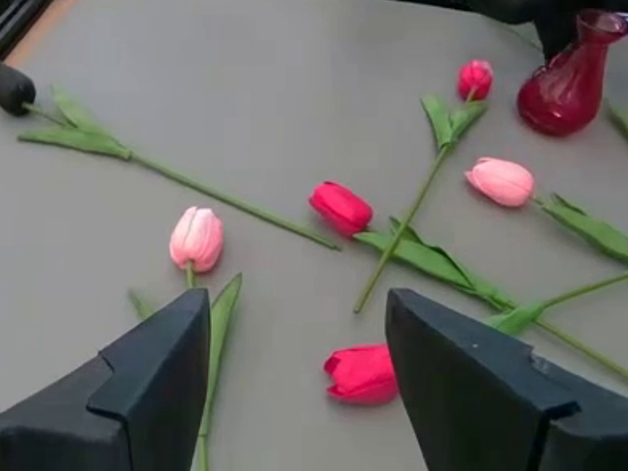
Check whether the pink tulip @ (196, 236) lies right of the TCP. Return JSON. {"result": false}
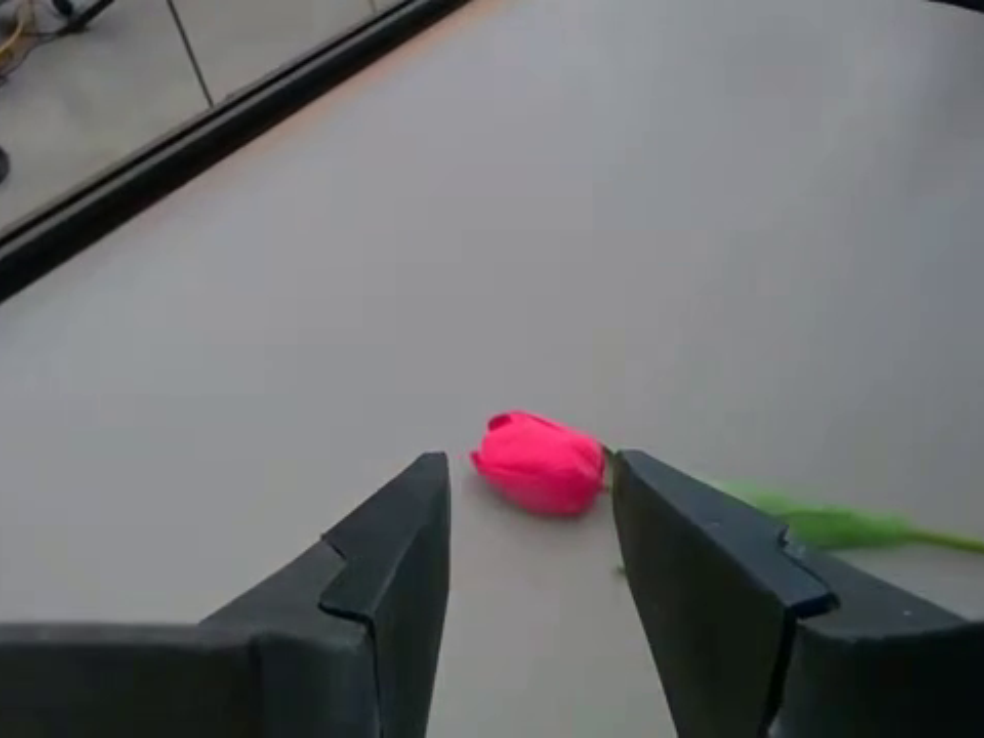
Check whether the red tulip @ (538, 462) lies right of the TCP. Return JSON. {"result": true}
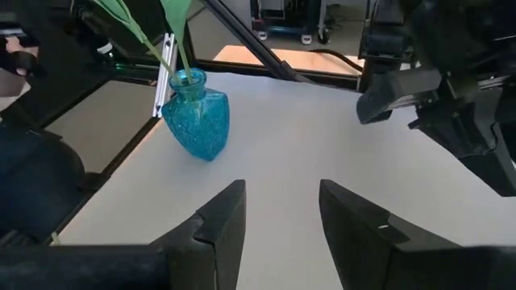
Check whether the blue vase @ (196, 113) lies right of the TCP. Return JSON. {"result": false}
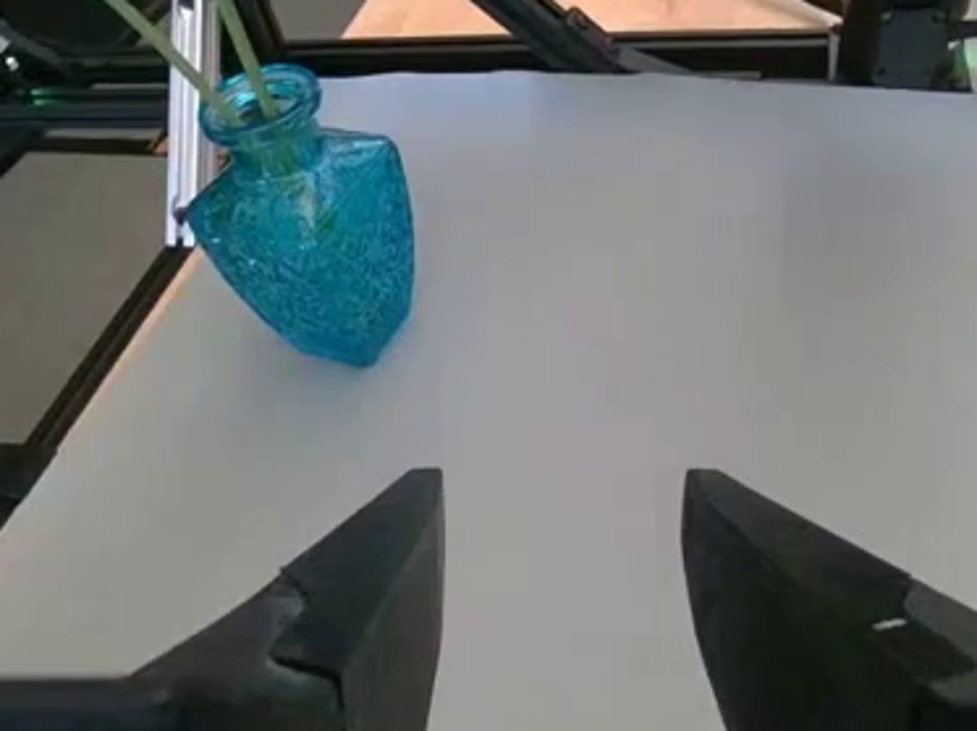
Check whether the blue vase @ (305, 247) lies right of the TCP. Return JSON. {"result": false}
